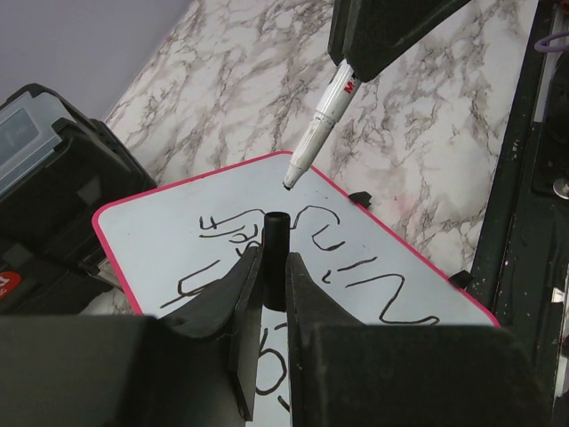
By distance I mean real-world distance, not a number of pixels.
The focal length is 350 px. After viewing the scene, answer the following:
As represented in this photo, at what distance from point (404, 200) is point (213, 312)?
411 millimetres

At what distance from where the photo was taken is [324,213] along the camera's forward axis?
41.6 centimetres

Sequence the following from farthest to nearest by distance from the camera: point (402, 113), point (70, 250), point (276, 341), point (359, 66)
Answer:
point (402, 113) → point (70, 250) → point (276, 341) → point (359, 66)

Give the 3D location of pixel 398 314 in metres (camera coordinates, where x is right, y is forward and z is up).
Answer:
(0.104, 0.324, -0.090)

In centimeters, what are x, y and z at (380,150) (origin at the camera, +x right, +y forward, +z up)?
(13.5, 49.9, 9.6)

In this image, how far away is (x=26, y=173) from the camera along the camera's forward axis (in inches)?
13.88

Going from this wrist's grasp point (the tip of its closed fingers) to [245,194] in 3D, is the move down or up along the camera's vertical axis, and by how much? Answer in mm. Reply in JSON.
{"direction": "up", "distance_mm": 47}

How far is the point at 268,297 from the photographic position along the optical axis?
0.15 meters

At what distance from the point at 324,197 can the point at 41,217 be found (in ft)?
1.05

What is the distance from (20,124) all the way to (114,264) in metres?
0.22

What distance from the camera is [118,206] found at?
38.3cm

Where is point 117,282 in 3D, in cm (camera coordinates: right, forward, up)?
(-23.0, 47.1, -8.8)

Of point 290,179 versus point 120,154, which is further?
point 120,154

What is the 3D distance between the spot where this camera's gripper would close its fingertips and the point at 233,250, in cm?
21.4

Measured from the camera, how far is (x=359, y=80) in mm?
117

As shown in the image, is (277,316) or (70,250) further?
(70,250)

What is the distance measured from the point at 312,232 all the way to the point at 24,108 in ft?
1.22

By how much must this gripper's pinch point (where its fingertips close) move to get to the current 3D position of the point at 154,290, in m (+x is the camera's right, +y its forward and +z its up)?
(-0.113, 0.163, -0.047)

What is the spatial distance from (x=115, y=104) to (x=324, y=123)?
744 mm

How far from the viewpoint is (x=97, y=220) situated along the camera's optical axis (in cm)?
36.4

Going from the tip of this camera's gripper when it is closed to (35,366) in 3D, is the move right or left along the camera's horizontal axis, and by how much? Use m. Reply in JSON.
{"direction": "left", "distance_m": 0.017}

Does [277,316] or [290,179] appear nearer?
[290,179]

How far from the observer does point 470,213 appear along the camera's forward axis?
1.389 feet

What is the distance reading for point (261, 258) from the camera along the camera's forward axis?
135mm

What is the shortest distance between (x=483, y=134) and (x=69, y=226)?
53.2 cm

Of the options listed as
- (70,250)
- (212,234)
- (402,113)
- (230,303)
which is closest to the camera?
(230,303)

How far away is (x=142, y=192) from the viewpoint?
17.35 inches
